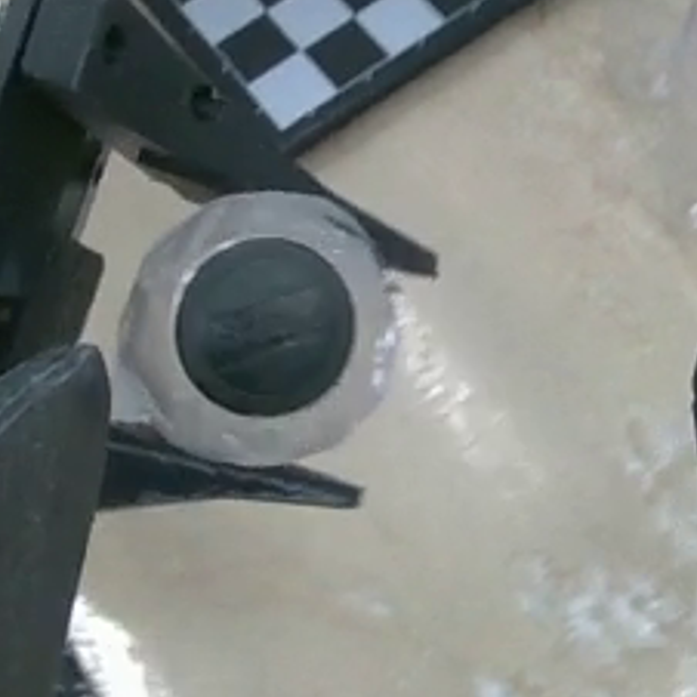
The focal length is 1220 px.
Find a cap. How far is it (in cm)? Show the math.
Position in the image: (269, 319)
Edges: (177, 326), (353, 326)
Size in the image = 353 - 177 = 176 px
Actual size ≈ 3.4 cm
Depth = focal length × actual size / size in the image = 1220 × 3.4 / 176 = 23.6 cm
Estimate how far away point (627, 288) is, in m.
0.590
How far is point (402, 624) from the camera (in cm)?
52.5
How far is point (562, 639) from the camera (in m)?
0.516
